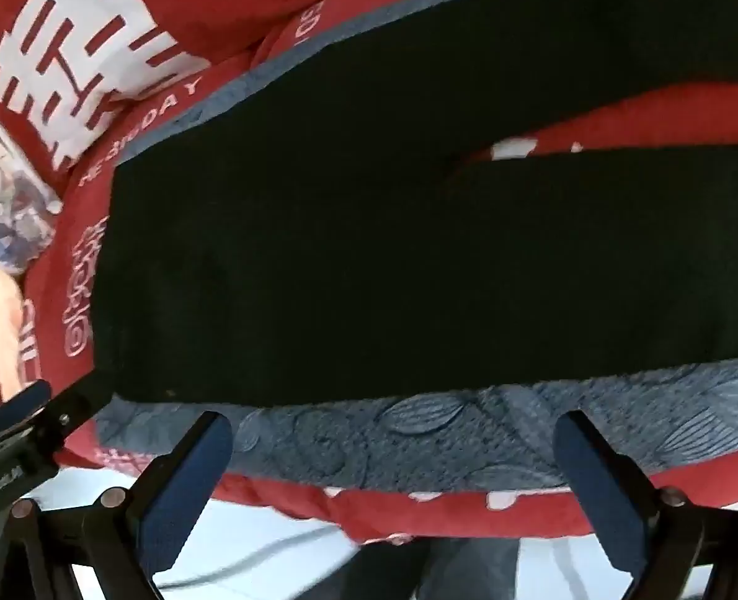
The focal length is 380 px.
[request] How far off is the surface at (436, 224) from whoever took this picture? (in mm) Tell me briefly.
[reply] From the viewpoint of this photo, the surface at (436, 224) is 198 millimetres away.
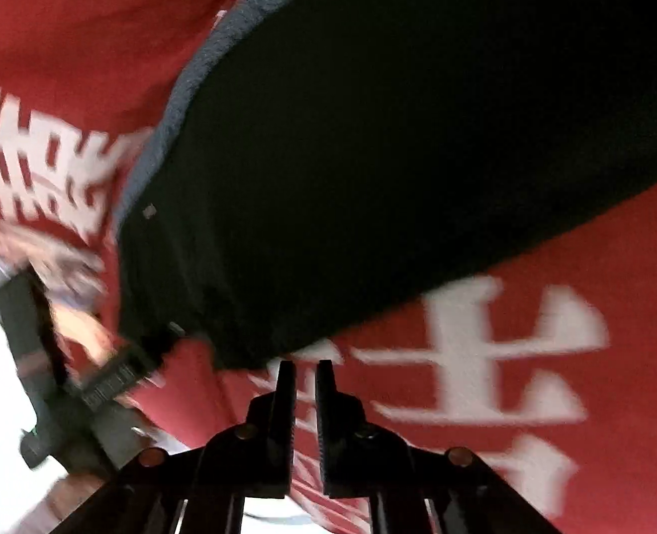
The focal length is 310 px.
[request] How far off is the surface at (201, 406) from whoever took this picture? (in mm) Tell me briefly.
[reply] From the viewpoint of this photo, the surface at (201, 406) is 303 millimetres away.
